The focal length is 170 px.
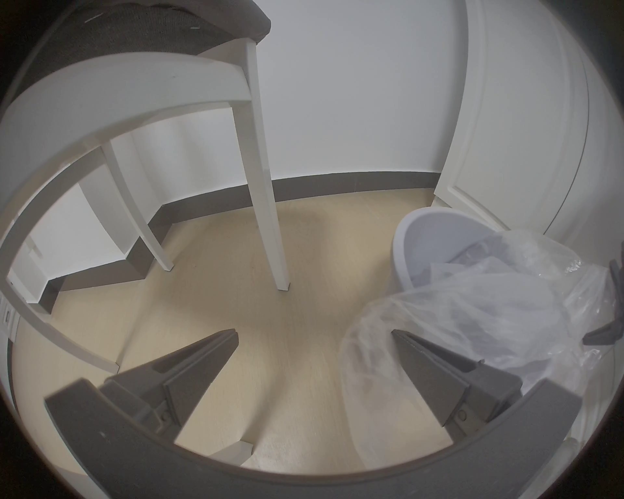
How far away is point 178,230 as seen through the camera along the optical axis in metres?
0.55

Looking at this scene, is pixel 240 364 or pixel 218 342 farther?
pixel 240 364

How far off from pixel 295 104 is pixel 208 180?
0.39 meters

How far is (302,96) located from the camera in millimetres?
411

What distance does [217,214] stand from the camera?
0.61 metres

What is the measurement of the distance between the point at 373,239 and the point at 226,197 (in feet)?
1.80

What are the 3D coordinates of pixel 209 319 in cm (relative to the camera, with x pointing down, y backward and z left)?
(15.5, -32.3, 22.8)

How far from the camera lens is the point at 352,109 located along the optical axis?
0.47 metres

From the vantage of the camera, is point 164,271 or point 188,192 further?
point 188,192

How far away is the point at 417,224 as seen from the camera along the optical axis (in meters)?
0.18

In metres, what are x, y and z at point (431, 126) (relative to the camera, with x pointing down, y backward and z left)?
(-0.551, -0.538, -0.535)

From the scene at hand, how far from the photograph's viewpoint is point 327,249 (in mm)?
474

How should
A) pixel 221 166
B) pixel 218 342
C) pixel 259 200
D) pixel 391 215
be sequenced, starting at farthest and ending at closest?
pixel 391 215
pixel 221 166
pixel 259 200
pixel 218 342

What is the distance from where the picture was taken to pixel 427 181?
748mm

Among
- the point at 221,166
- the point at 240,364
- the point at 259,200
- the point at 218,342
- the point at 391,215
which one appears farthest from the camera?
the point at 391,215

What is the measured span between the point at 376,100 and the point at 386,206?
0.41 m

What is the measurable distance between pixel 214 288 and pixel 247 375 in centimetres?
22.5

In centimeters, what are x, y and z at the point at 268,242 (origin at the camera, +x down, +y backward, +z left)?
(-1.3, -27.9, 7.3)

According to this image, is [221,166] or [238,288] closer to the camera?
[238,288]

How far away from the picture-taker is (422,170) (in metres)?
0.70

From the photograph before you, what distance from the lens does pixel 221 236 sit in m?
0.52

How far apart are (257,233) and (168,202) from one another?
1.340 feet

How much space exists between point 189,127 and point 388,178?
0.80 meters
